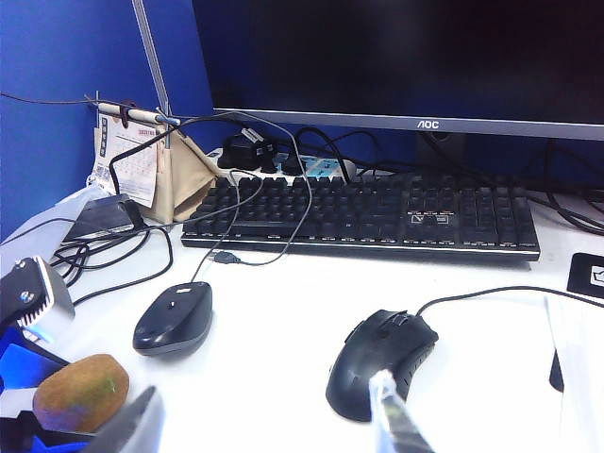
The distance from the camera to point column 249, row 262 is 53.4cm.
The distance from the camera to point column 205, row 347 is 42.1cm.
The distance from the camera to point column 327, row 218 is 53.4cm.
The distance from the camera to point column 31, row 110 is 59.5cm.
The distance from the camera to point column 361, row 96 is 51.3cm.
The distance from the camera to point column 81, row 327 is 46.4cm.
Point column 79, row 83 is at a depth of 64.4cm.
